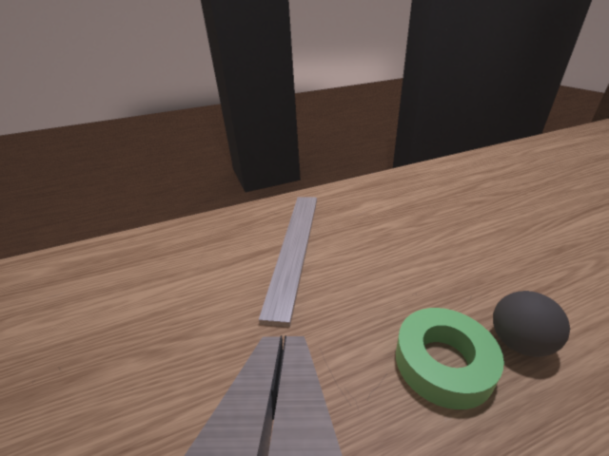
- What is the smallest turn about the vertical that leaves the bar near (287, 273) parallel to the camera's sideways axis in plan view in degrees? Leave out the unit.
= 82
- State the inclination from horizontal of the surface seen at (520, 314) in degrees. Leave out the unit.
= 44
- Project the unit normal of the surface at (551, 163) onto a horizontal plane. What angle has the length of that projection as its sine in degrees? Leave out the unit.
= 0
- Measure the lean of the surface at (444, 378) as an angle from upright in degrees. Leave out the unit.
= 90
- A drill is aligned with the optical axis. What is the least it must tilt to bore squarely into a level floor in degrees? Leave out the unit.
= 55
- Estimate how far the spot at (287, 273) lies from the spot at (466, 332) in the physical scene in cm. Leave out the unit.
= 15
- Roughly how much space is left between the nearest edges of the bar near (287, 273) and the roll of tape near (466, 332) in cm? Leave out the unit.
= 8
